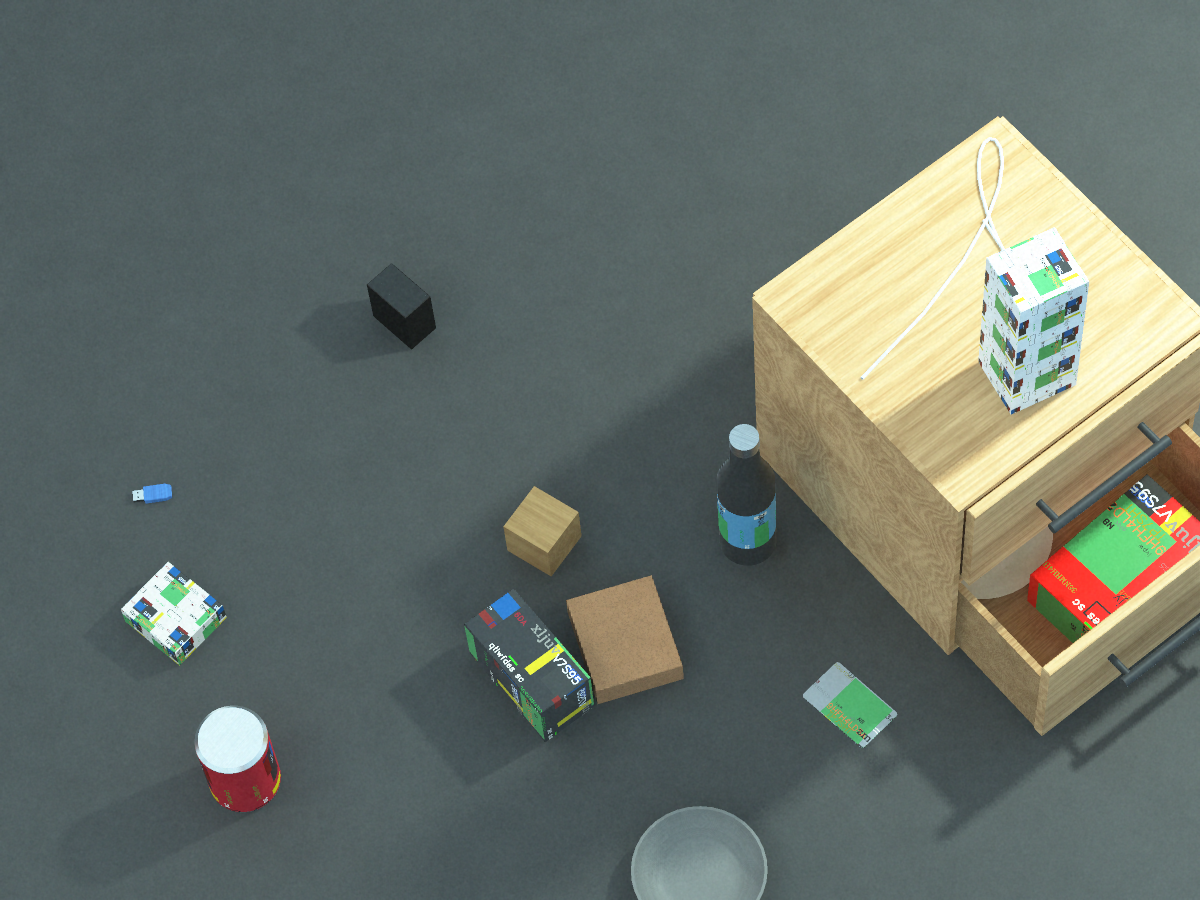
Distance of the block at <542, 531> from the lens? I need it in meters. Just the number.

3.88

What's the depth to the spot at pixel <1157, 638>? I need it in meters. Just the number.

3.82

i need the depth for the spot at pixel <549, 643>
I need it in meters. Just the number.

3.80

